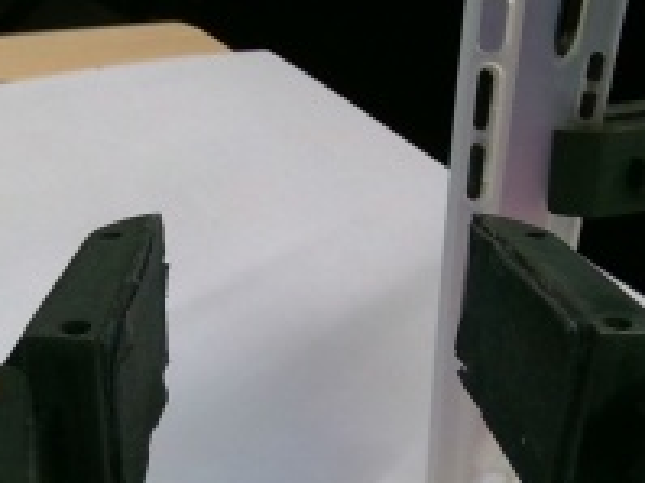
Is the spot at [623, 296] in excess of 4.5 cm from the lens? Yes.
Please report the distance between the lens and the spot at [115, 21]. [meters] 1.059 m.
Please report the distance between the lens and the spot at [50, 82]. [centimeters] 45.8 cm.
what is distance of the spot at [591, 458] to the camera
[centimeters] 8.4 cm.
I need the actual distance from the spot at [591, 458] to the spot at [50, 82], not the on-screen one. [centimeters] 45.0 cm.
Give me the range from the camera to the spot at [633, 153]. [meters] 0.182 m.
